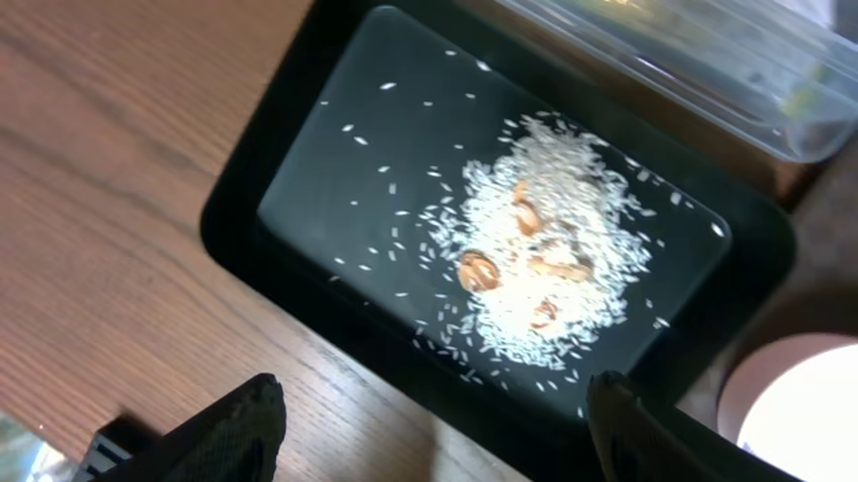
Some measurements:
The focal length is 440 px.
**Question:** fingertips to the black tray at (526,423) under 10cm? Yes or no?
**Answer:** no

